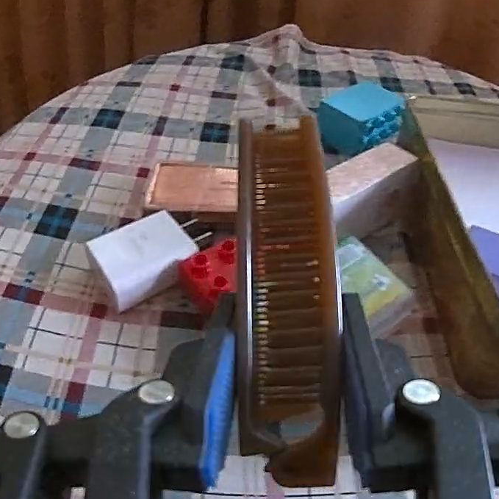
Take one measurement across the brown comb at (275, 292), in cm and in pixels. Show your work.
Physical span: about 2.4 cm
Edges: (237, 292), (337, 292)
Span in the image = 337 - 237 = 100 px
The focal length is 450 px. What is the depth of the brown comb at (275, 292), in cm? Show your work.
Depth = focal length * physical span / span in the image = 450 * 2.4 / 100 = 10.8 cm
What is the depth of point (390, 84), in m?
0.411
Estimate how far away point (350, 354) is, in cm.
9.3
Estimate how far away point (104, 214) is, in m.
0.243
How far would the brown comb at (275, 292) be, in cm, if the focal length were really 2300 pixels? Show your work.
Depth = focal length * physical span / span in the image = 2300 * 2.4 / 100 = 55.2 cm
